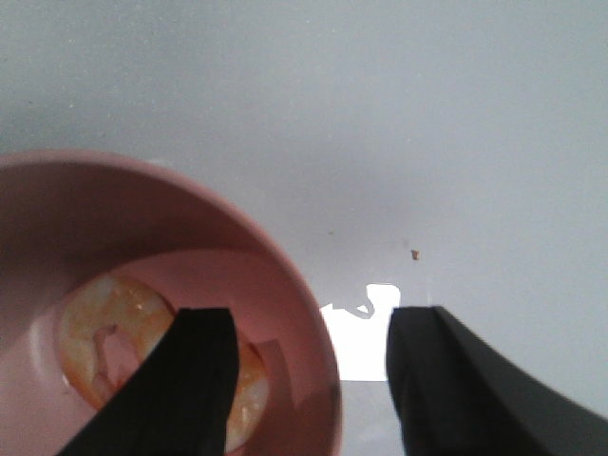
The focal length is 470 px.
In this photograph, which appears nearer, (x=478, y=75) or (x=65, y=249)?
(x=65, y=249)

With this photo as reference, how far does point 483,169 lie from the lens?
18.2 centimetres

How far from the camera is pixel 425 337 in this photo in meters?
0.096

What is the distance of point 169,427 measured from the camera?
0.073 meters

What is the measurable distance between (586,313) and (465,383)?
138 mm

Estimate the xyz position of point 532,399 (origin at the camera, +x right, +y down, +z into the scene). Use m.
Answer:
(0.035, 0.028, 0.072)

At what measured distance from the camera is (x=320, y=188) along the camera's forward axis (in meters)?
0.177

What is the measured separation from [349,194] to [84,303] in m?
0.102

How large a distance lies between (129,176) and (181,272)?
0.053 metres

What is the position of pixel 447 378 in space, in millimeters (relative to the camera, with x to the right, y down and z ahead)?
(27, 29, 85)

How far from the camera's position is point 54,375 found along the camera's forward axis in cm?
16.7

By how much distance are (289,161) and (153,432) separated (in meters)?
0.118

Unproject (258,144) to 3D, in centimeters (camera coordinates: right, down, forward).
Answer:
(-1.6, -2.7, 17.4)

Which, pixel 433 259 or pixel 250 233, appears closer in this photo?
pixel 250 233

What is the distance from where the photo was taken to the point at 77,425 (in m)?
0.171

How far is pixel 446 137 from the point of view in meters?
0.180

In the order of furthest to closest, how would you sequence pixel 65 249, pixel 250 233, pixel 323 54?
pixel 323 54, pixel 65 249, pixel 250 233

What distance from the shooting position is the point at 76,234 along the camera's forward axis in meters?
0.151

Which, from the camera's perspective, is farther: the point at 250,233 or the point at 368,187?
the point at 368,187

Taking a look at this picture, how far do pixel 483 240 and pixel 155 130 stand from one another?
5.17 inches

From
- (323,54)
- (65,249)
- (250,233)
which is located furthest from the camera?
(323,54)

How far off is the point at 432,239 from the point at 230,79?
3.85 inches

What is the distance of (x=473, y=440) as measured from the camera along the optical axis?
0.073m
